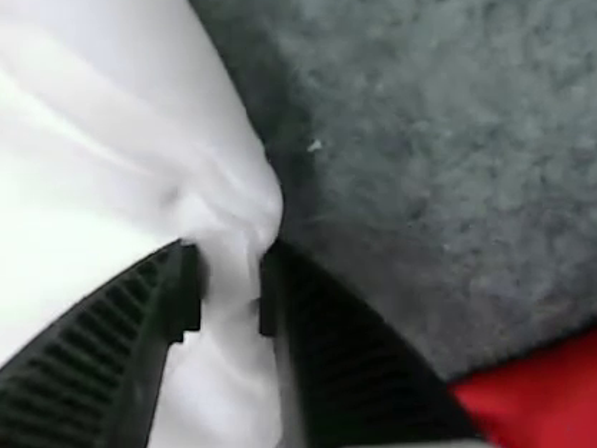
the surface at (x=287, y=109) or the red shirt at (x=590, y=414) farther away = The red shirt at (x=590, y=414).
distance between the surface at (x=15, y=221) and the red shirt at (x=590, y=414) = 12 centimetres.
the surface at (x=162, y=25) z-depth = 10 centimetres.
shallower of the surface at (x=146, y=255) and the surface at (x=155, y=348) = The surface at (x=155, y=348).
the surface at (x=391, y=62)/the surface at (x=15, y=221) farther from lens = The surface at (x=15, y=221).
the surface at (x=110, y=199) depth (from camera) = 12 centimetres.
